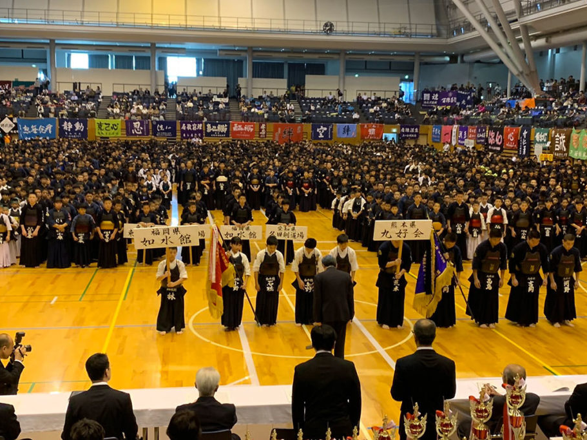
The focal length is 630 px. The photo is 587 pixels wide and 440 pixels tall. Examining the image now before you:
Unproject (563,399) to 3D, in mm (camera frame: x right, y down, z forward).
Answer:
(2662, 1772, 6256)

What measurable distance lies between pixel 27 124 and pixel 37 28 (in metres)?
14.8

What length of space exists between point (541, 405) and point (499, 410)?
87cm

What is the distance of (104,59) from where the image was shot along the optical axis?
60.4m

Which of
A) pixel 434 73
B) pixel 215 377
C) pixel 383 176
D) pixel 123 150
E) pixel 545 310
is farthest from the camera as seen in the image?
pixel 434 73

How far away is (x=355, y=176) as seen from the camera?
83.4ft

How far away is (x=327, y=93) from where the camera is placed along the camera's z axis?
60679 millimetres

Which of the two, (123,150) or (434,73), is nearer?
(123,150)

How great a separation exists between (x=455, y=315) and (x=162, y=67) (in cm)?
5340

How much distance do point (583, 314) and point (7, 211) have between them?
13599mm

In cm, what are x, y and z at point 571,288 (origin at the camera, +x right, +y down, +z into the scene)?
(531, 132, 1211)

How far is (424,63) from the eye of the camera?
210ft

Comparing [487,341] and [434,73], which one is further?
[434,73]

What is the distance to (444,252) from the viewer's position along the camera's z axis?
39.1ft

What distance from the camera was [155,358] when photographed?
33.9 ft

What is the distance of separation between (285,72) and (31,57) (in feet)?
79.7

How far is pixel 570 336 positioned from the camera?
1177cm

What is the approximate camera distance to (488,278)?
11884mm

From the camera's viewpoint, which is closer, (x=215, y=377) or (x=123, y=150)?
(x=215, y=377)

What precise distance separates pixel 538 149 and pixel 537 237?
837 inches

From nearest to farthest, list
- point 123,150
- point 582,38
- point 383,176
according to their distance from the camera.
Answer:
point 383,176
point 123,150
point 582,38

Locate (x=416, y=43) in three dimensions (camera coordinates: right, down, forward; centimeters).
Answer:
(1083, -1554, 5576)

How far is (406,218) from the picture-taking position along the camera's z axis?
16.9m
